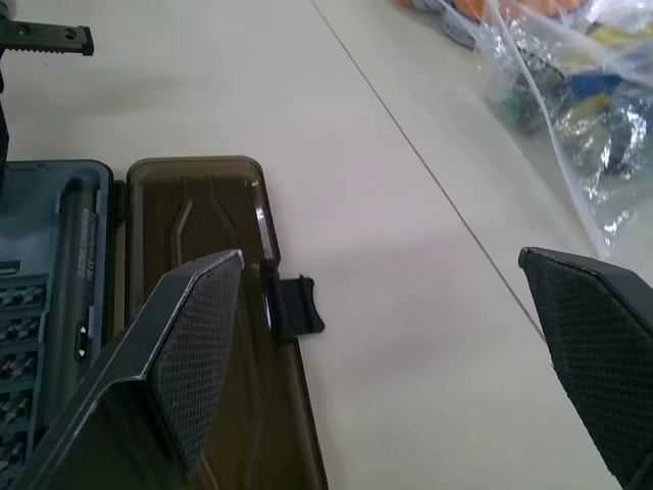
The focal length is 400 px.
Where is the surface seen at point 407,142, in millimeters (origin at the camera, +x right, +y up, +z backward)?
(78, 93, -366)

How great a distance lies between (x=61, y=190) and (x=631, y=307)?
0.258 metres

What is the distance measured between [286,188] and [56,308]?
6.32 inches

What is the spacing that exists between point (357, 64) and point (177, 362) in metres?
0.422

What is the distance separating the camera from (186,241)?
23.6 cm

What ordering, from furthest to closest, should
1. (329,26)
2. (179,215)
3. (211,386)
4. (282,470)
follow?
1. (329,26)
2. (179,215)
3. (282,470)
4. (211,386)

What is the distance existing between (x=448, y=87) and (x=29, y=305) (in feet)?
1.368

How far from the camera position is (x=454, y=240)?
305 mm

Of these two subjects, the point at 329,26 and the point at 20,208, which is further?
the point at 329,26

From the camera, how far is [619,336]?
0.218 feet

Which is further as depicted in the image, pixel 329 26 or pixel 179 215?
pixel 329 26

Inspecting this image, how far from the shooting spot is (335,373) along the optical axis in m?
0.222

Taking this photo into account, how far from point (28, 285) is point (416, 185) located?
271mm

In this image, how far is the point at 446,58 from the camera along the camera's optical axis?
18.31 inches

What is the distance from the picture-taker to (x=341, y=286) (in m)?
0.254

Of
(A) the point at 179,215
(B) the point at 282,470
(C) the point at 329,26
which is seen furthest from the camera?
(C) the point at 329,26

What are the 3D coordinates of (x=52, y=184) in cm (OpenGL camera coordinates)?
(-15.3, 3.4, -22.7)

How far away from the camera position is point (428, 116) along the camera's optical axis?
396 millimetres

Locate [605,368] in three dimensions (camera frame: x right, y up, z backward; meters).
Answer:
(0.050, -0.022, -0.070)

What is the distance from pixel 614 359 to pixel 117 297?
0.214 metres

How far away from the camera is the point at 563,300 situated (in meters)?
0.084

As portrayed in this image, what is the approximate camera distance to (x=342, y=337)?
0.235 metres
